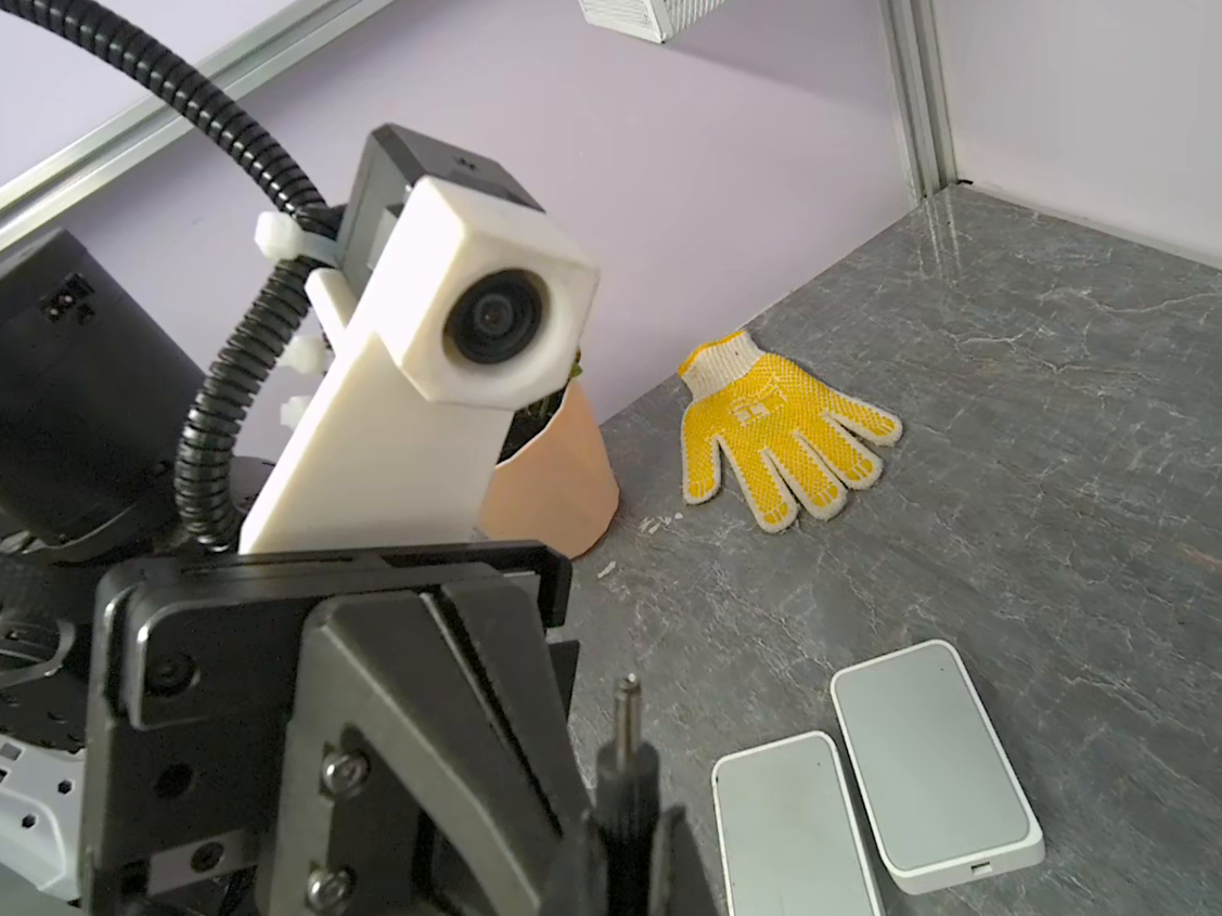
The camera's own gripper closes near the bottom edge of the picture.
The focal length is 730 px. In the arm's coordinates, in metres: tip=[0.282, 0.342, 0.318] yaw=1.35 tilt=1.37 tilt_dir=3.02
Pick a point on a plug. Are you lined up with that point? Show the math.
Plug: at (626, 763)
Going straight down, the gripper lands: below the image
Gap right in the image ~ 0.008 m
Gap up in the image ~ 0.006 m
Image right, in the arm's axes = (cos(yaw), sin(yaw)) = (cos(1.35), sin(1.35)) = (0.219, 0.976)
Image up, in the arm's axes = (-sin(yaw), cos(yaw)) = (-0.976, 0.219)
Move = gap right * image right + gap up * image up = 0.008 * (0.219, 0.976) + 0.006 * (-0.976, 0.219) = (-0.004, 0.009) m
Target = tip + move = (0.282, 0.342) + (-0.004, 0.009) = (0.278, 0.351) m
Distance to move = sqrt((-0.004)**2 + 0.009**2) = 0.010 m
Lined up (within 0.02 m)? 0.010 < 0.02, so yes
